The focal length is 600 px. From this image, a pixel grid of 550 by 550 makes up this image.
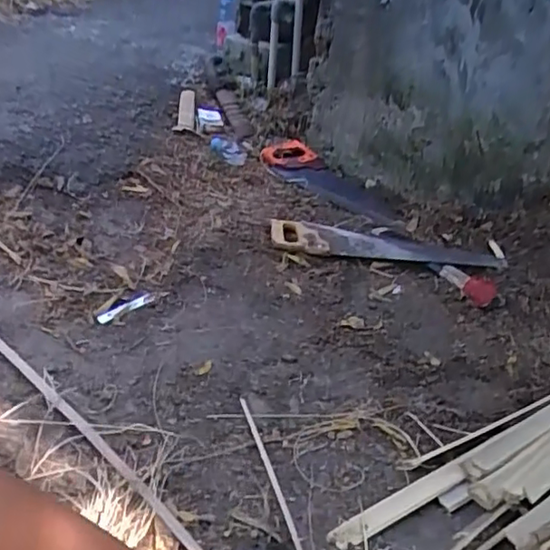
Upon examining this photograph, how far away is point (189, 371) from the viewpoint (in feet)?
3.320

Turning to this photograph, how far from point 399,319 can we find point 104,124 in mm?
1021

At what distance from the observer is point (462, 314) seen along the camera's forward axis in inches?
47.51

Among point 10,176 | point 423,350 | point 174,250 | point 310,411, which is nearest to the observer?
point 310,411

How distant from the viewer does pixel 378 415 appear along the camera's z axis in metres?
0.978

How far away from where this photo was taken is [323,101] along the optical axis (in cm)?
174.2

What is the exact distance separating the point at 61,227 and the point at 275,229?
1.598ft

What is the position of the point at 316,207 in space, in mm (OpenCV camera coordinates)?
(105, -168, 1517)

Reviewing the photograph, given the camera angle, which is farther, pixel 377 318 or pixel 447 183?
pixel 447 183

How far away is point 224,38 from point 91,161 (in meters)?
0.946

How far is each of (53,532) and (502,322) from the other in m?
1.018

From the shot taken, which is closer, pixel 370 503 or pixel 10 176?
pixel 370 503

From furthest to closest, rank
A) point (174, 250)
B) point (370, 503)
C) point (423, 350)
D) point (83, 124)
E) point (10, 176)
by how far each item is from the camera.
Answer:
point (83, 124), point (10, 176), point (174, 250), point (423, 350), point (370, 503)

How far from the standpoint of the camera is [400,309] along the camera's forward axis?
1.221 m

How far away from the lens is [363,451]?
0.917 meters

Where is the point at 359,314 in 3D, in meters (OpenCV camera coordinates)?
(0.167, 0.079, 1.199)

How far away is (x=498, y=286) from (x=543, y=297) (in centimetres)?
8.8

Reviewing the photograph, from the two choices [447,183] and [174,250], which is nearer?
[174,250]

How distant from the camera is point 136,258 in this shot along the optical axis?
1.299 metres

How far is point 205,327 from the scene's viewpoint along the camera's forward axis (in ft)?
3.668

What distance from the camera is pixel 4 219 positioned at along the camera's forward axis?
52.58 inches

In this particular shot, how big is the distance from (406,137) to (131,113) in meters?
0.811

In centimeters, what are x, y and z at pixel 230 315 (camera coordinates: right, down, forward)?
(-8.4, 7.7, 114.5)
